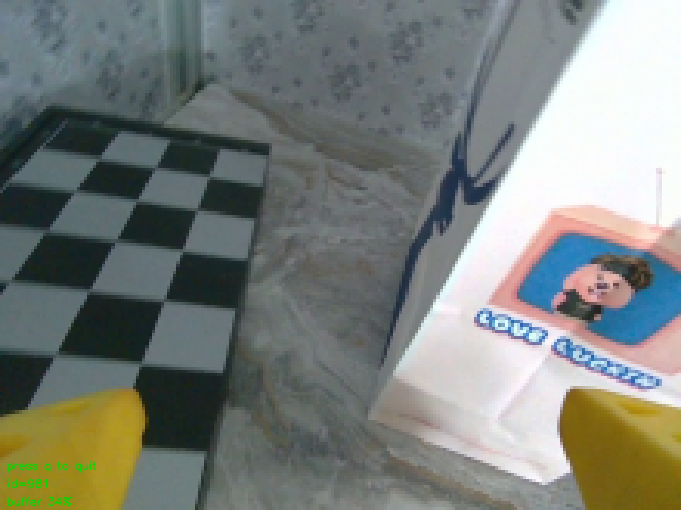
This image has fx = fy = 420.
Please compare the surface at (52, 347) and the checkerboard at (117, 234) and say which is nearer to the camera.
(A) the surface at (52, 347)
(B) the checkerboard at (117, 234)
(A)

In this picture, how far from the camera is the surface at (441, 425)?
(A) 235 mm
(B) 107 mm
(A)

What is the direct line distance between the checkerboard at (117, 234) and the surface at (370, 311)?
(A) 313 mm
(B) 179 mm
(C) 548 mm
(B)

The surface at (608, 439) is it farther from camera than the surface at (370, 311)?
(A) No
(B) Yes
(A)

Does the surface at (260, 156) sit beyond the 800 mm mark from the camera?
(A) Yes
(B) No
(B)

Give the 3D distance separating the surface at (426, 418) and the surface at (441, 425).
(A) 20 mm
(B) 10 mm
(B)

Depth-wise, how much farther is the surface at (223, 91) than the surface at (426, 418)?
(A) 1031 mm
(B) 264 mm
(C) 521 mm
(B)

